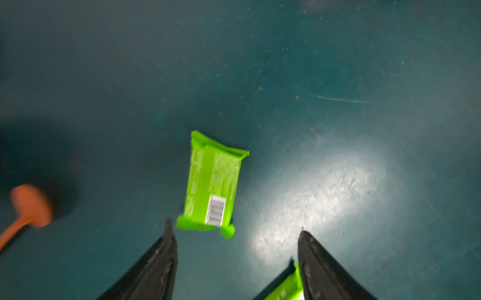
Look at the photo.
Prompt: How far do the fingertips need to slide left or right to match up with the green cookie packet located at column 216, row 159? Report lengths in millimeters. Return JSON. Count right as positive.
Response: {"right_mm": -18}

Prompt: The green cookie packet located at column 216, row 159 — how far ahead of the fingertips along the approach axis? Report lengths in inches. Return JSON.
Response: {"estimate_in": 2.3}

